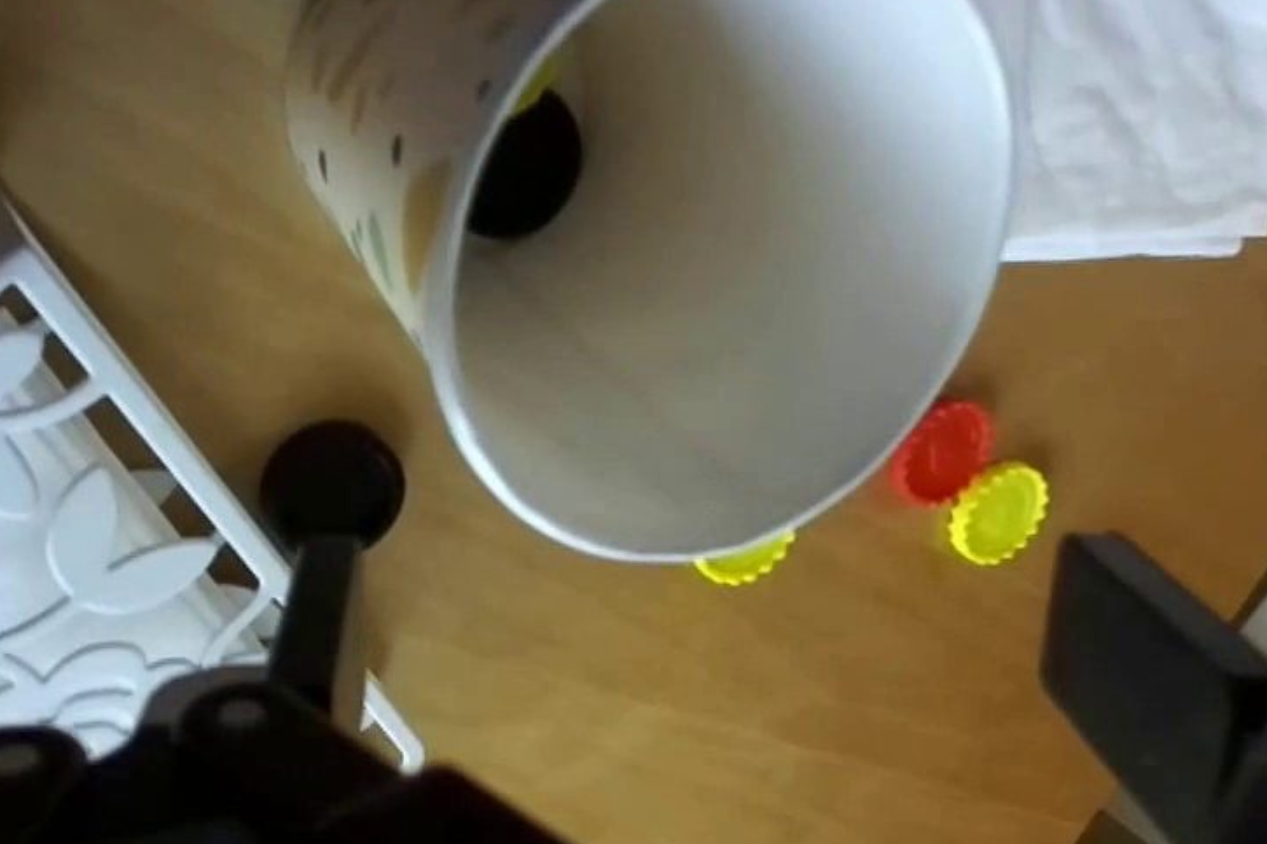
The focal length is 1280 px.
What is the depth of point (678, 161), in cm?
23.3
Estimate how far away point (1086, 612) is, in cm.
15.1
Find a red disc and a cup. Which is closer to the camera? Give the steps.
Red disc: at (942, 453), depth: about 35.9 cm
Cup: at (694, 339), depth: about 21.7 cm
Compare the depths: 21.7 < 35.9
Closer: cup
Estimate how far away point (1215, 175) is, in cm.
34.4
